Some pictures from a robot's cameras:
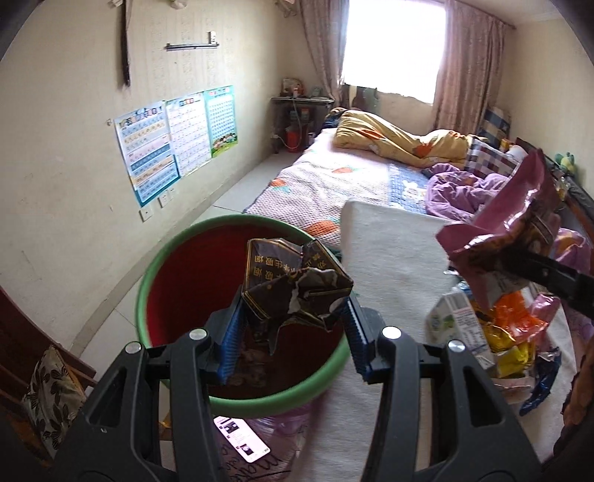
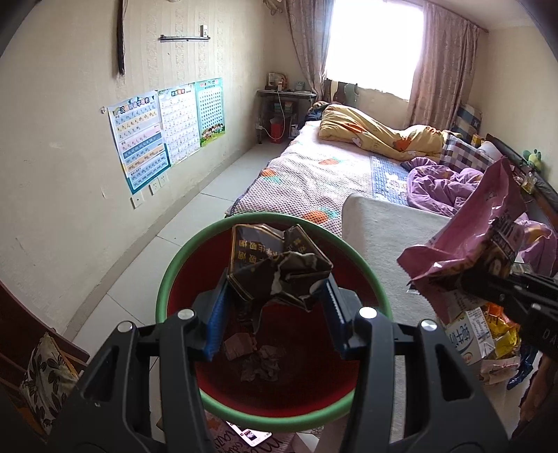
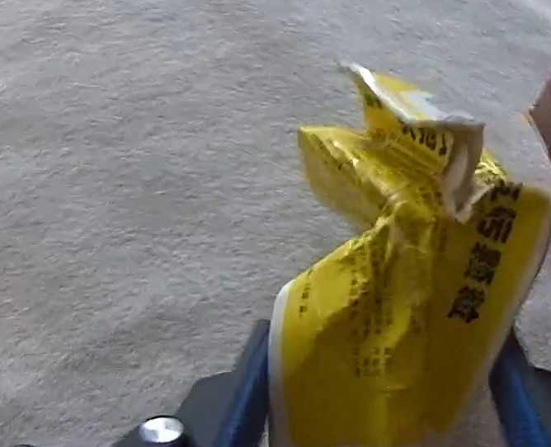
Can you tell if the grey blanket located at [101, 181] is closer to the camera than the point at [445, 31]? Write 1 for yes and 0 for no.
1
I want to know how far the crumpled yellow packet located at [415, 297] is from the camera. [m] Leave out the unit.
0.08
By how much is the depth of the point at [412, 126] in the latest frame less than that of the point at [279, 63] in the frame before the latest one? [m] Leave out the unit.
2.19
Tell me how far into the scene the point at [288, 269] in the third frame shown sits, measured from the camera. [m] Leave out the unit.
0.16
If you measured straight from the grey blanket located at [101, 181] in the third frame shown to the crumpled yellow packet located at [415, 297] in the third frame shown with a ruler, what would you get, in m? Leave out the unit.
0.13
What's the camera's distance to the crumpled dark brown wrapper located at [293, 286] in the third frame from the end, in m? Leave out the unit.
0.09
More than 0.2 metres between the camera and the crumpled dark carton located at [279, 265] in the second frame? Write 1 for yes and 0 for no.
0
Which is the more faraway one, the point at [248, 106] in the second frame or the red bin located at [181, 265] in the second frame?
point at [248, 106] in the second frame
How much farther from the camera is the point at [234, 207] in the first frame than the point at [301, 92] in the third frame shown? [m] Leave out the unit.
1.58
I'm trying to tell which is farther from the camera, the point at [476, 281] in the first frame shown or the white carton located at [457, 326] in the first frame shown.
white carton located at [457, 326] in the first frame shown
